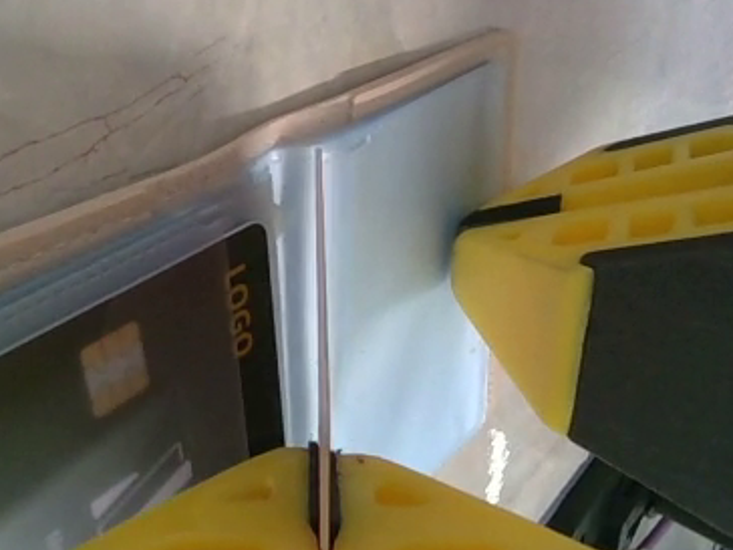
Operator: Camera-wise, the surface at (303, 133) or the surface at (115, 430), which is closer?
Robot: surface at (115, 430)
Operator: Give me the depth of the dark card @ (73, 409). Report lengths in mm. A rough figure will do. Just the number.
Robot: 98
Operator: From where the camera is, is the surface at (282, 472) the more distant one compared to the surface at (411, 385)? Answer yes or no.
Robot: No
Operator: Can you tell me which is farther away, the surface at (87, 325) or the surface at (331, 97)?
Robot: surface at (331, 97)
